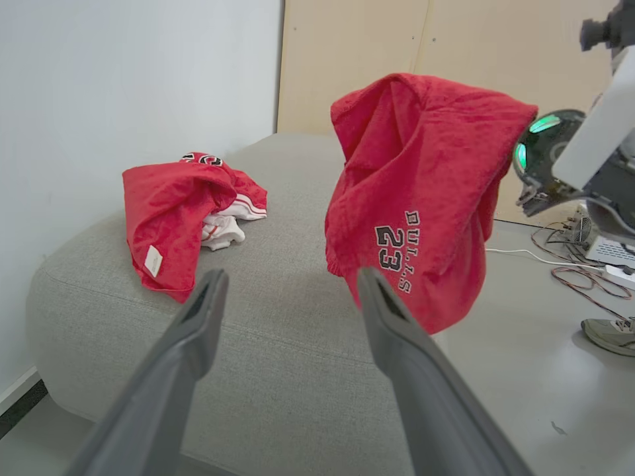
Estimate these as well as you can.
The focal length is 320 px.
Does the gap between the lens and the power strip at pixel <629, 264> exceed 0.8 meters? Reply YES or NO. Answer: YES
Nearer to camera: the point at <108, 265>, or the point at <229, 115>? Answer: the point at <108, 265>
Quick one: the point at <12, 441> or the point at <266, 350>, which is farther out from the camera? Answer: the point at <12, 441>
